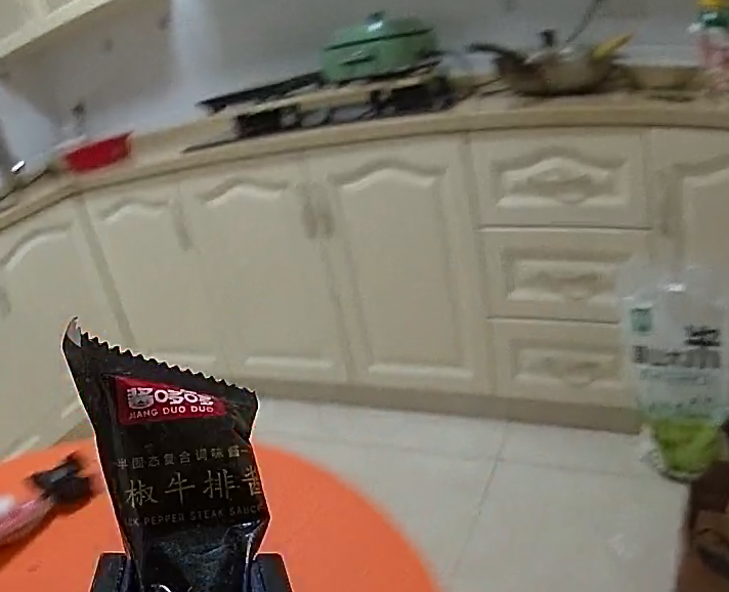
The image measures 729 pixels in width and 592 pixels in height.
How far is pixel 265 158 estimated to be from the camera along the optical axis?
61.29 inches

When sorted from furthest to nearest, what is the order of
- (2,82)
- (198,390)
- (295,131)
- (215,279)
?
(2,82)
(215,279)
(295,131)
(198,390)

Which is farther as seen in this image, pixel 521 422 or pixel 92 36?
pixel 92 36

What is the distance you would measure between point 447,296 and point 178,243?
2.556ft

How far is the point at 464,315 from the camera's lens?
1546 mm

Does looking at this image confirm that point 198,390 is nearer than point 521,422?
Yes

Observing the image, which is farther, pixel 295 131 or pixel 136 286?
pixel 136 286

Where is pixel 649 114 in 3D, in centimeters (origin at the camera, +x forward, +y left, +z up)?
(119.3, -61.0, 39.1)

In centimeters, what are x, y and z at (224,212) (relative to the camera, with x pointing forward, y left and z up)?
(166.7, 36.5, 22.8)

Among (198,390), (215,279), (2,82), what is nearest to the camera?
(198,390)

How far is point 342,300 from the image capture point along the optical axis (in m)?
1.66

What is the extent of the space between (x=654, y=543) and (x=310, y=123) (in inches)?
49.61

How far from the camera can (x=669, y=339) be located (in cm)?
125.8

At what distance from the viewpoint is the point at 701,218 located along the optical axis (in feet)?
4.02

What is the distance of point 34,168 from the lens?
2.23 metres

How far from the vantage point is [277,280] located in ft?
5.58

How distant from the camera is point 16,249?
160.9 centimetres

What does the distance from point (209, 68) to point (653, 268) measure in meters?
1.55

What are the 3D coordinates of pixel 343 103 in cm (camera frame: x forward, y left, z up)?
(157.4, 3.2, 48.9)

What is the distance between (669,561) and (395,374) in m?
0.86

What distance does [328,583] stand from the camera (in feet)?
1.09

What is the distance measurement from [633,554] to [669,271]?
584mm

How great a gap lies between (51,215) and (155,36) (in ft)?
2.66
